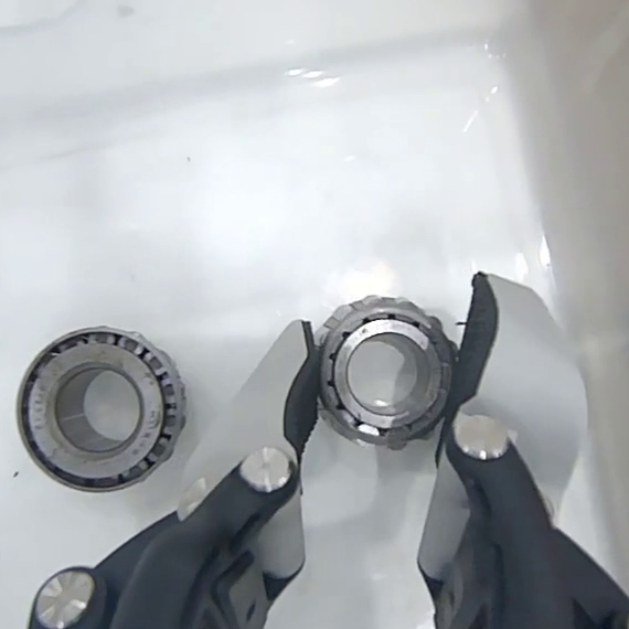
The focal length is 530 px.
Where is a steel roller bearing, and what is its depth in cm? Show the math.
Pixel: (386, 386)
Opposite edges: (373, 444), (394, 300)
Apparent span = sqrt((394 - 373)**2 + (444 - 300)**2) = 146 px
True span ~ 3.3 cm
Distance from the camera = focal length * true span / apparent span = 530 * 3.3 / 146 = 12.0 cm
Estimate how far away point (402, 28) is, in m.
0.139
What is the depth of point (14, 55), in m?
0.136
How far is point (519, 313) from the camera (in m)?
0.104
